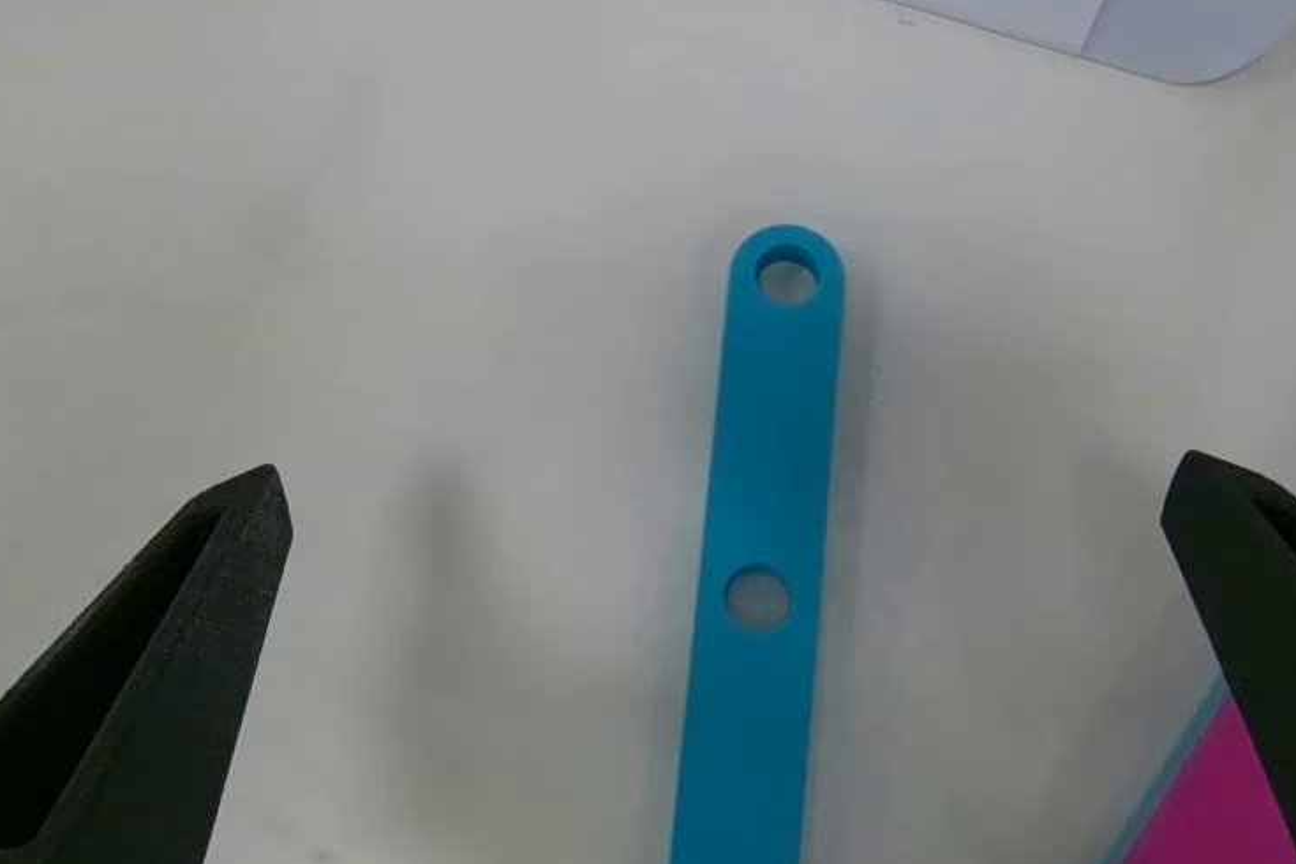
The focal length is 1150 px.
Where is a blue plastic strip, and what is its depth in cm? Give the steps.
Location: (750, 695)
Opposite edges: (695, 619), (818, 631)
Apparent size = √((818 - 695)² + (631 - 619)²) = 124 px
True size ≈ 1.8 cm
Distance from the camera = focal length · true size / apparent size = 1150 · 1.8 / 124 = 16.7 cm
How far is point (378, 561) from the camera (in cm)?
17.9
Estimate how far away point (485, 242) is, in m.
0.191
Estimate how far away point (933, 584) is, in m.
0.176
